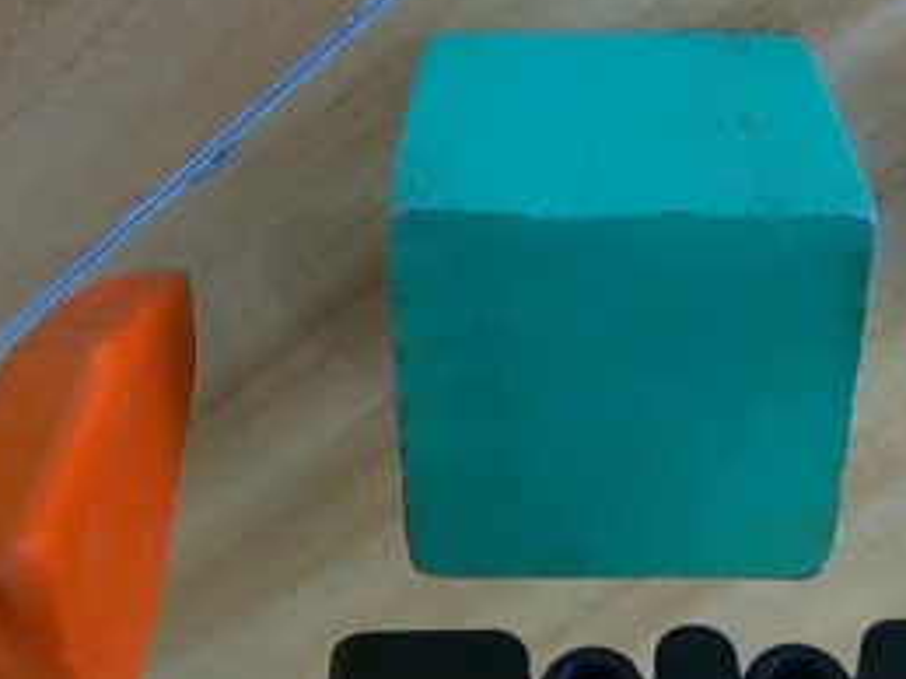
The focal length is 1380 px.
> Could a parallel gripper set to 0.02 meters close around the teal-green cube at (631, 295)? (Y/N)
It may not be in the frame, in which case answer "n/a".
N
